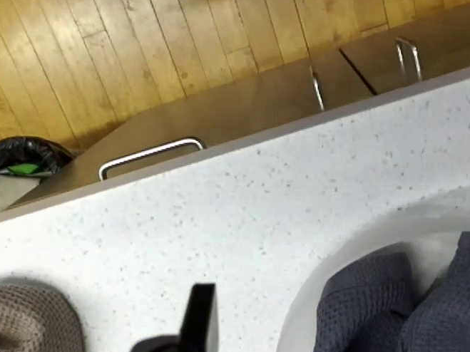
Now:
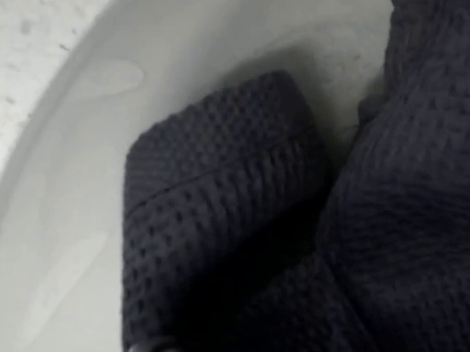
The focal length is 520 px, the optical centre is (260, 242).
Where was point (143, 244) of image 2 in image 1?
[335, 307]
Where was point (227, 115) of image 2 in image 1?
[379, 265]
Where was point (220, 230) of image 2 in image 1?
[363, 311]
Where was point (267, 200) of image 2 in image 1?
[384, 305]
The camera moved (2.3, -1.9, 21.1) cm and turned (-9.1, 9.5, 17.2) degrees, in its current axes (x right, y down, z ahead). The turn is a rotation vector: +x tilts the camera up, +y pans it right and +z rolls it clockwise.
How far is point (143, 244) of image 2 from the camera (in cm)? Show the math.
In image 1: (335, 307)
Lens distortion: small
With the camera's turn undone = (335, 307) rotated by (9.1, -9.5, -17.2) degrees = (253, 213)
Disparity in x = 253 - 143 = 110 px
Pixels from centre = 253 - 260 = -7 px
Depth = (focal length · move right - pixels from centre · move ahead) / disparity = (520 · 2.3 - (-7) · 21.1) / 110 = (1196 - (-147.7)) / 110 = 1343.7 / 110 = 12.2 cm
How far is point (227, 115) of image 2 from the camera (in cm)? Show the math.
In image 1: (379, 265)
Lens distortion: small
With the camera's turn undone = (379, 265) rotated by (9.1, -9.5, -17.2) degrees = (282, 161)
Disparity in x = 282 - 227 = 55 px
Pixels from centre = 282 - 260 = 22 px
Depth = (focal length · move right - pixels from centre · move ahead) / disparity = (520 · 2.3 - 22 · 21.1) / 55 = (1196 - 464.2) / 55 = 731.8 / 55 = 13.3 cm
